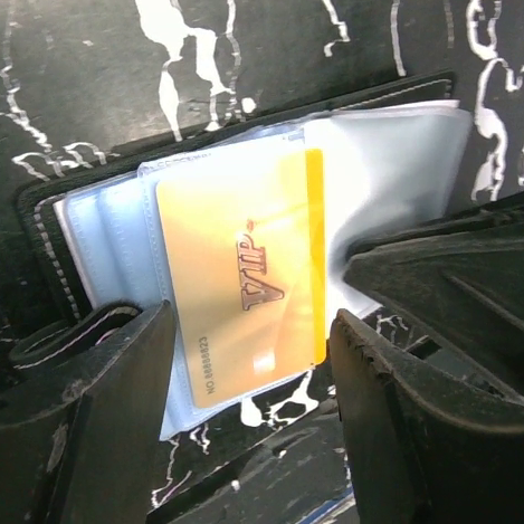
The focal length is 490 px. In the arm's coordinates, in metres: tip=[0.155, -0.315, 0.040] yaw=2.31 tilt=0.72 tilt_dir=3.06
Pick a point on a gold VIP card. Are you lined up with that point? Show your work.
Gold VIP card: pixel (244, 278)
Where the gripper would land if it went straight down: (230, 303)
Offset right in the picture ≈ 0.005 m
Offset up in the picture ≈ 0.007 m
Picture right, in the arm's axes = (cos(yaw), sin(yaw)) = (cos(2.31), sin(2.31)) = (-0.674, 0.739)
Picture up, in the arm's axes = (-sin(yaw), cos(yaw)) = (-0.739, -0.674)
Move = offset right × picture right + offset up × picture up = 0.005 × (-0.674, 0.739) + 0.007 × (-0.739, -0.674) = (-0.009, -0.001) m
New position = tip + move = (0.155, -0.315) + (-0.009, -0.001) = (0.146, -0.316) m
Distance to move = √((-0.009)² + (-0.001)²) = 0.009 m
Lined up (within 0.02 m)? 0.009 < 0.02, so yes
